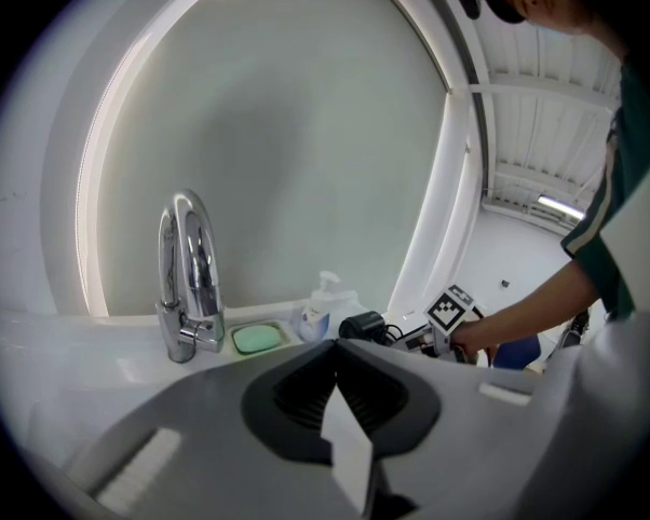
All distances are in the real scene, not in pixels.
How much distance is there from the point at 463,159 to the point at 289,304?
1690mm

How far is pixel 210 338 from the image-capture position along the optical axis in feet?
0.627

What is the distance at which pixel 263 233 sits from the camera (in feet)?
1.445

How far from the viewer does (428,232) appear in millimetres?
1073

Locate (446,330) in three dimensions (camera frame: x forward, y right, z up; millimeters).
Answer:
(232, 213, -124)

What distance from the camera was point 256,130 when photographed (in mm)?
328

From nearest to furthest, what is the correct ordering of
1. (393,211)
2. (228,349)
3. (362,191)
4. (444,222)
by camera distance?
(228,349) < (362,191) < (393,211) < (444,222)

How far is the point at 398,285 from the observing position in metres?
1.223

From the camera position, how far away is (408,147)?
747 millimetres

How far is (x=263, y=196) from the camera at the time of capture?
1.335ft

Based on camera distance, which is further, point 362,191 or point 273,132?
point 362,191

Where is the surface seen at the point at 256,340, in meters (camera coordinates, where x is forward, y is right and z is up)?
(0.264, -0.124, -0.145)

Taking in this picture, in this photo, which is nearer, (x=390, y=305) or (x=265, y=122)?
(x=265, y=122)

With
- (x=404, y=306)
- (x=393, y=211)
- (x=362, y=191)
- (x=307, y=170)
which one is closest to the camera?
(x=307, y=170)

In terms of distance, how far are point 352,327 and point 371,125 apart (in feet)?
2.447

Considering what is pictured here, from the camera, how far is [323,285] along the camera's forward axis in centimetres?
32.6

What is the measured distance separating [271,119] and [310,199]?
0.837ft

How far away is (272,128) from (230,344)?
1.647 ft

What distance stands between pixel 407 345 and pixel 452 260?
2.335 m

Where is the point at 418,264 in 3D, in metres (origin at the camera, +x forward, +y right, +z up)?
(1.119, 0.700, -0.035)

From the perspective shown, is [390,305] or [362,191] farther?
[390,305]

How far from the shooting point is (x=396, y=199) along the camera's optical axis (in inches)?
32.51
